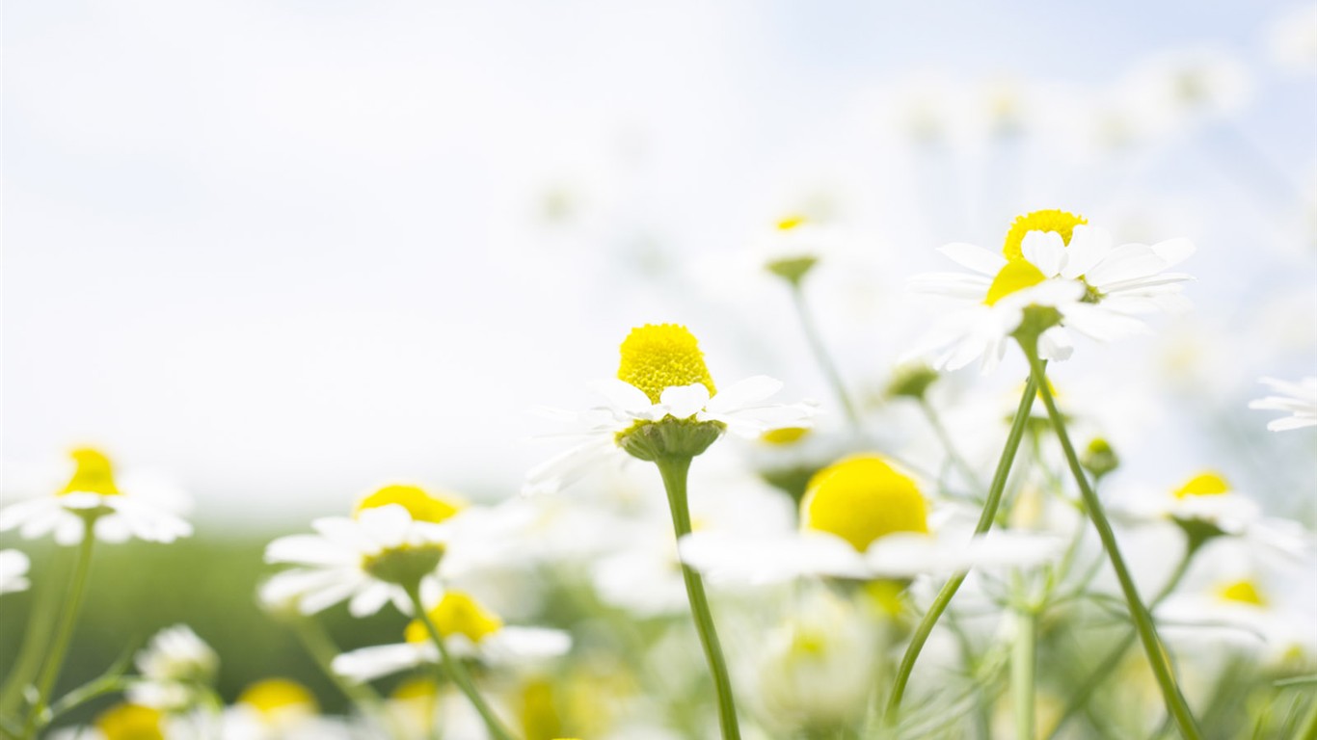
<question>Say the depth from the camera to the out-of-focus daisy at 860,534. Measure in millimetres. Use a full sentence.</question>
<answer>The range from the camera to the out-of-focus daisy at 860,534 is 109 millimetres.</answer>
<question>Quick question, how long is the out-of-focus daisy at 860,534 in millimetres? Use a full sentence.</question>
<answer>The true length of the out-of-focus daisy at 860,534, not its pixel size, is 23 millimetres.</answer>
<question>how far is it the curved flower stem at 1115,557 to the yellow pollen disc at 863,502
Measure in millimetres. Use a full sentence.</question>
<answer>The segment joining the curved flower stem at 1115,557 and the yellow pollen disc at 863,502 has a length of 17 millimetres.</answer>
